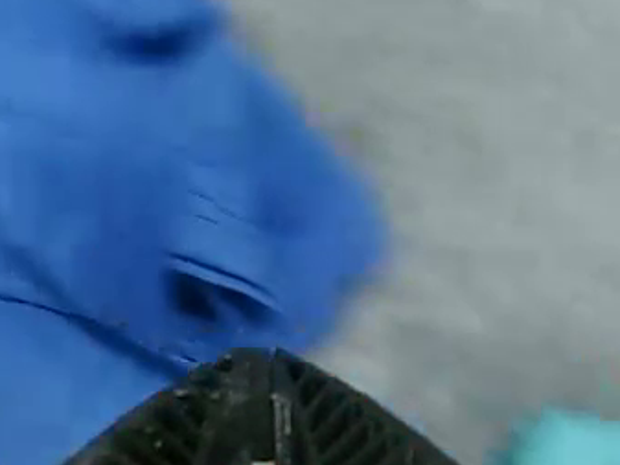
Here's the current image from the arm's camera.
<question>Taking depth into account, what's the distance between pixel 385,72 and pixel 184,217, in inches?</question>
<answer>around 3.0 inches</answer>
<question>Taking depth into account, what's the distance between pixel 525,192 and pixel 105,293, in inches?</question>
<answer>around 5.4 inches</answer>
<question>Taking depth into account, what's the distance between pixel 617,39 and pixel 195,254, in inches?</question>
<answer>around 6.1 inches</answer>
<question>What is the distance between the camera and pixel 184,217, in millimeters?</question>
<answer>around 250 millimeters</answer>
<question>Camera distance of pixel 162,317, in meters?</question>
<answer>around 0.252 meters</answer>
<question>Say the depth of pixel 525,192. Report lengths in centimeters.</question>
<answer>around 27.6 centimeters</answer>
